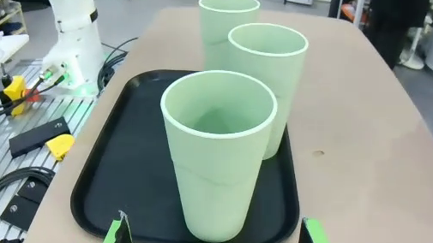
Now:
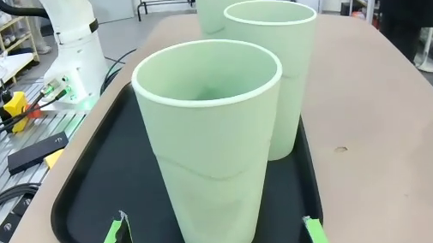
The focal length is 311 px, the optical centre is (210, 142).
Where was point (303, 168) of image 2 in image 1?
[285, 169]
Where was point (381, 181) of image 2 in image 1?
[351, 184]
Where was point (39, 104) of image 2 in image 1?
[39, 89]
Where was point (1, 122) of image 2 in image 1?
[0, 105]
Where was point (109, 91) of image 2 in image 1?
[112, 85]
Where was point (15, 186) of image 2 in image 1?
[17, 169]
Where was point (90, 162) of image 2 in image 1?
[100, 155]
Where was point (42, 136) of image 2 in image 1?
[41, 120]
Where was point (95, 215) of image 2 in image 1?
[108, 203]
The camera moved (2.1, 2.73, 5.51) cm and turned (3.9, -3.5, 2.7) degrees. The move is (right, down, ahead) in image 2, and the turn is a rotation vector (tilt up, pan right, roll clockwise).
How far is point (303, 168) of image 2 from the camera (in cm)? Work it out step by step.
In image 1: (285, 169)
Lens distortion: small
With the camera's turn undone = (285, 169) rotated by (-3.9, 3.5, -2.7) degrees = (308, 187)
Parallax in y = 187 - 168 = 19 px
Pixels from centre = 187 - 142 = 45 px
Depth = (focal length · move down - pixels from centre · move ahead) / parallax = (311 · 2.73 - 45 · 5.51) / 19 = (849.03 - 247.95) / 19 = 601.08 / 19 = 31.6 cm
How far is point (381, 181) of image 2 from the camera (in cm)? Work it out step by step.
In image 1: (351, 184)
Lens distortion: too large to triangulate
Estimated depth ≈ 30.3 cm
